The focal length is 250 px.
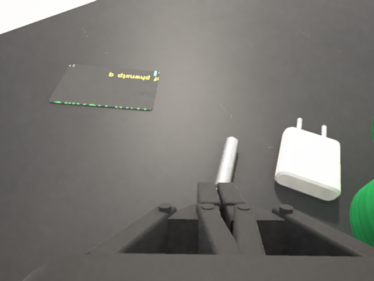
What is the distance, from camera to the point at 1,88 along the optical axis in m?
0.21

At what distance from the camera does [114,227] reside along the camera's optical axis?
0.467ft

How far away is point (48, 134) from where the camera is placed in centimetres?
18.2

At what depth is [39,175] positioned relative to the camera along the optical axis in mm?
160

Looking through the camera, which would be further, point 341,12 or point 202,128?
point 341,12

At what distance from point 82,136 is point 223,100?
0.394 feet

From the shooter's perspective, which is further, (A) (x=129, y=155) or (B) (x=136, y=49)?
(B) (x=136, y=49)

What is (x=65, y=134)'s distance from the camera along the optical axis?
0.600ft

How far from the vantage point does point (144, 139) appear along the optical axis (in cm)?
18.5

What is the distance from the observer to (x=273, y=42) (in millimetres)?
290

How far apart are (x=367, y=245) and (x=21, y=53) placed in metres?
0.30

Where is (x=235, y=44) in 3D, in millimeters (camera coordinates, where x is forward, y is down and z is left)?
(281, -110, -56)

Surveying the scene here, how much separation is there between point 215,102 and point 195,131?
0.130 feet

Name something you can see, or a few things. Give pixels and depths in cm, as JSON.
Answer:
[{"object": "charger", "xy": [309, 162], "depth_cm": 16.2}, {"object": "card", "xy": [107, 87], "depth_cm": 21.8}]

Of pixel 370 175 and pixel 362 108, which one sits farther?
pixel 362 108

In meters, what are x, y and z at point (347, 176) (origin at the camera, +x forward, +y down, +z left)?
(0.176, 0.026, -0.115)

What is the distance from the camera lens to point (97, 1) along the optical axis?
32.7 cm

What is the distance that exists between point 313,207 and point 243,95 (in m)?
0.11
